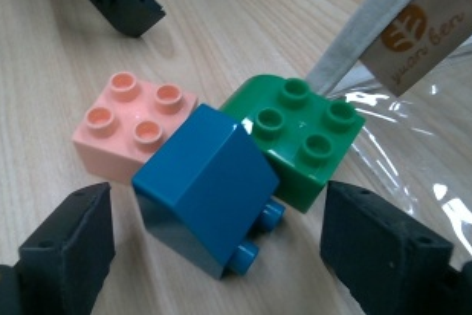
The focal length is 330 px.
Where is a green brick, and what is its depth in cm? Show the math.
Location: (304, 127)
Edges: (232, 96), (336, 166)
Span in pixels = √((336 − 232)² + (166 − 96)²) = 125 px
Real span ≈ 4.1 cm
Distance from the camera = focal length × real span ÷ span in pixels = 330 × 4.1 ÷ 125 = 10.8 cm
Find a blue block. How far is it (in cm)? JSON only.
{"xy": [205, 184], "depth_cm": 8.2}
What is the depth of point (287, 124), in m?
0.104
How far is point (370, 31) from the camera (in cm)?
10.2
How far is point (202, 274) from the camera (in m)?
0.101
